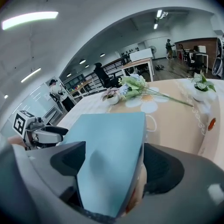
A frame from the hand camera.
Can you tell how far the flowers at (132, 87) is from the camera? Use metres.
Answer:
0.249 m
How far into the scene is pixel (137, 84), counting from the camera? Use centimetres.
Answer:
25.4 cm
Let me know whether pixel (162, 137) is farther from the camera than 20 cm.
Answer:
no
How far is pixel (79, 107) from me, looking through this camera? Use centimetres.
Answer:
53.7 cm
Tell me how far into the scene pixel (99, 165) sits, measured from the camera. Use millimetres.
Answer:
92 mm
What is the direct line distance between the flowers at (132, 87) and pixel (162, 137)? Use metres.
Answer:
0.203 m
